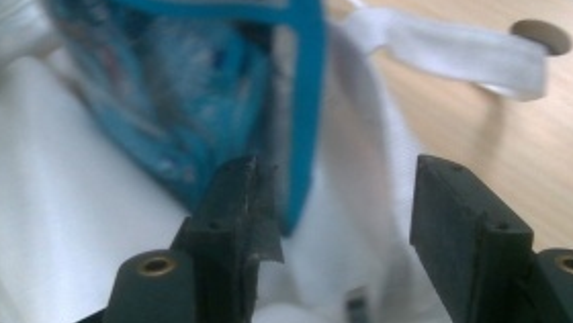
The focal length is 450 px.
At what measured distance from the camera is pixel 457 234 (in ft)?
0.26

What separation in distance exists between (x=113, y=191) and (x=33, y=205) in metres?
0.03

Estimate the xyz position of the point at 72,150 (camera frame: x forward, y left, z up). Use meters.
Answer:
(0.200, 0.095, 0.005)

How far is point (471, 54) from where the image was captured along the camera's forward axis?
26.6cm

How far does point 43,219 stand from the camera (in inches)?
7.28

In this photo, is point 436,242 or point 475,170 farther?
point 475,170

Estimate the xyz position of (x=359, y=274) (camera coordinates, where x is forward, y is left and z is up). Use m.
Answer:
(0.184, -0.030, -0.047)

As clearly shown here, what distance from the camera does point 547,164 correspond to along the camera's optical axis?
11.06 inches

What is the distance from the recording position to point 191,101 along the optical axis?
0.530 ft

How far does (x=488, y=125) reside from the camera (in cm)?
30.1

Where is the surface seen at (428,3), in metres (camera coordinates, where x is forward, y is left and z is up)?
(0.395, -0.128, 0.143)

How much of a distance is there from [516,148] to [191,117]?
0.733 feet

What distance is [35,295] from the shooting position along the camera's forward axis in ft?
0.57

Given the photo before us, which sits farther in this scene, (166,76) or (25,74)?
(25,74)

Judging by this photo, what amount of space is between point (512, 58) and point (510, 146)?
0.06 m

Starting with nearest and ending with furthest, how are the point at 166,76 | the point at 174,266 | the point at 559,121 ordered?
the point at 174,266 < the point at 166,76 < the point at 559,121

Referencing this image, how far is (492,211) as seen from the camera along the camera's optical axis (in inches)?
3.00

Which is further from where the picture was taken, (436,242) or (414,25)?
(414,25)

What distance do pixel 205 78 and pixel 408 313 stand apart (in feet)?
0.40

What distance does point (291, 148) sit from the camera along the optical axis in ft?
0.52

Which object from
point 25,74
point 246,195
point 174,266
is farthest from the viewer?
point 25,74

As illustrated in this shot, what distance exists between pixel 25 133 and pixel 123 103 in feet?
0.19

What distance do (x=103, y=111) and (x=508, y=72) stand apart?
9.14 inches
